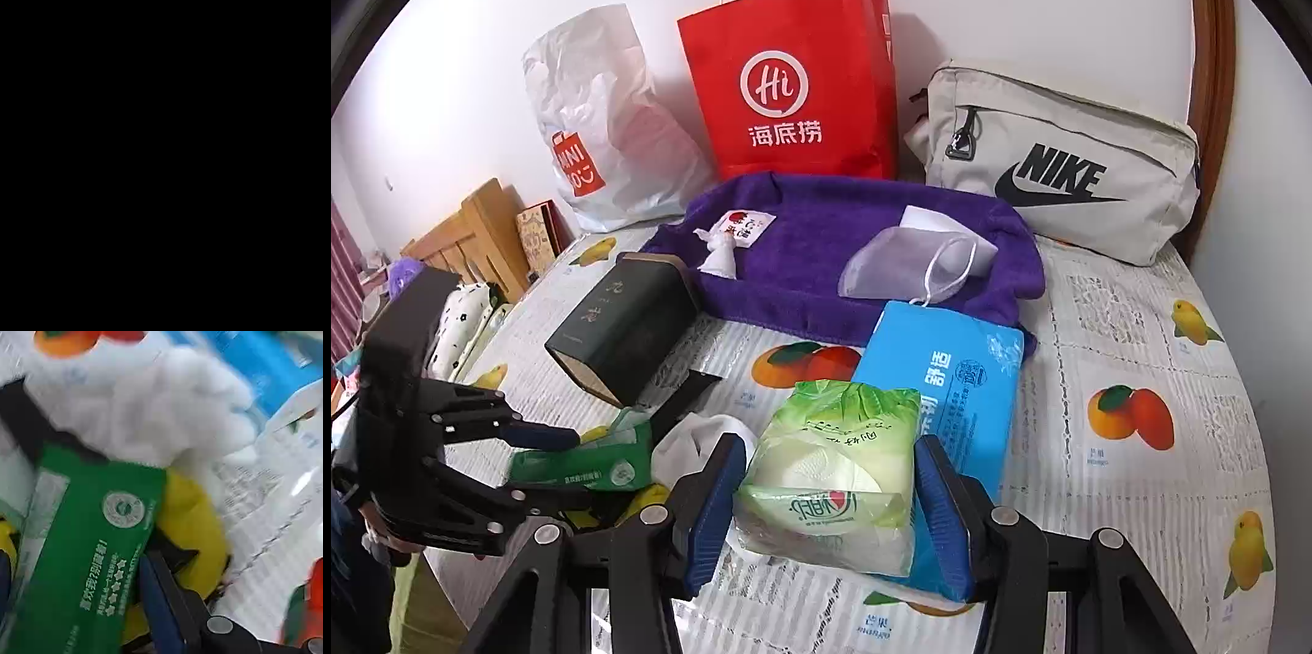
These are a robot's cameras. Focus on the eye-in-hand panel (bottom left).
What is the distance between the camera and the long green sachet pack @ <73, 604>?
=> approximately 11.1 centimetres
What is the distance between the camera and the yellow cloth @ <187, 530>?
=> approximately 14.6 centimetres
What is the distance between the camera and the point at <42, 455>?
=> approximately 14.3 centimetres
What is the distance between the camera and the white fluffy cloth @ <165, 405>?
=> approximately 15.5 centimetres
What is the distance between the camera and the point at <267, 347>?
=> approximately 18.3 centimetres
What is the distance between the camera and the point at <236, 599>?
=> approximately 17.3 centimetres
